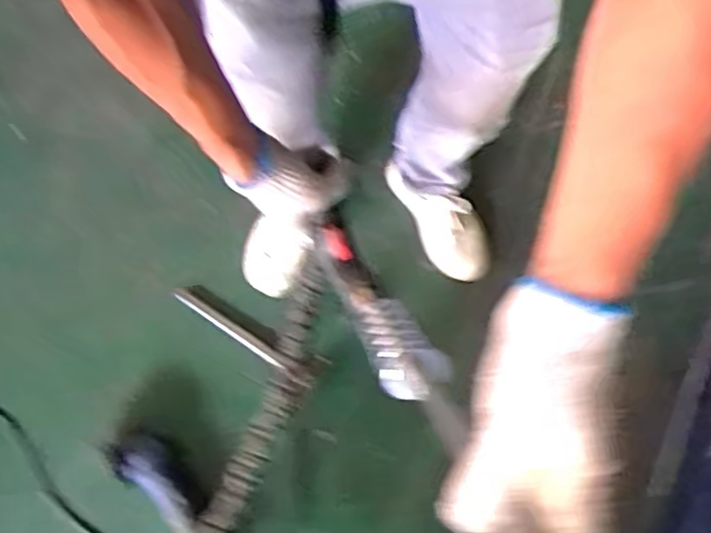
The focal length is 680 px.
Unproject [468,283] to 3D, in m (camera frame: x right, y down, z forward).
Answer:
(0.212, 0.031, 1.274)

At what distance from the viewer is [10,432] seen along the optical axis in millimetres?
1128

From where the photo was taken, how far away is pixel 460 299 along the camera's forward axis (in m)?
1.26

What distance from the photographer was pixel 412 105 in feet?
3.28

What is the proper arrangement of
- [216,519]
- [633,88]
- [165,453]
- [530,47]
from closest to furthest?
1. [633,88]
2. [530,47]
3. [216,519]
4. [165,453]

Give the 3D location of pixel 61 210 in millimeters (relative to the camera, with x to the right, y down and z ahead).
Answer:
(-627, -119, 1439)

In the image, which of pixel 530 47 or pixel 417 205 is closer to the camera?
pixel 530 47

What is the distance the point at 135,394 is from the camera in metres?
1.28

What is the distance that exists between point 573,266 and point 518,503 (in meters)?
0.13

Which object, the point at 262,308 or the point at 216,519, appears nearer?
the point at 216,519

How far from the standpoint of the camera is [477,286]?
1280 mm

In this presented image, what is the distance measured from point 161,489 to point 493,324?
3.010 ft

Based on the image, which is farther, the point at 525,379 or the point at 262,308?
the point at 262,308

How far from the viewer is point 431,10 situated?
0.72 m

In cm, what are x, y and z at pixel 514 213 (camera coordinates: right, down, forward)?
(30.9, -10.3, 131.4)

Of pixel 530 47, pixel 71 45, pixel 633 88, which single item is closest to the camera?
pixel 633 88

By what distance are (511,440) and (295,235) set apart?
3.133 feet

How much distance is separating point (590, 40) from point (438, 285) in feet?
2.95

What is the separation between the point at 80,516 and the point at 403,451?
0.58 meters

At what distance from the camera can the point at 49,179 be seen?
1.45 meters

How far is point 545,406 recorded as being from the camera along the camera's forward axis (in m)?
0.34

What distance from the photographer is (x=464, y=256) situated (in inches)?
49.04

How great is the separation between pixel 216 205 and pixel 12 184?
405 mm
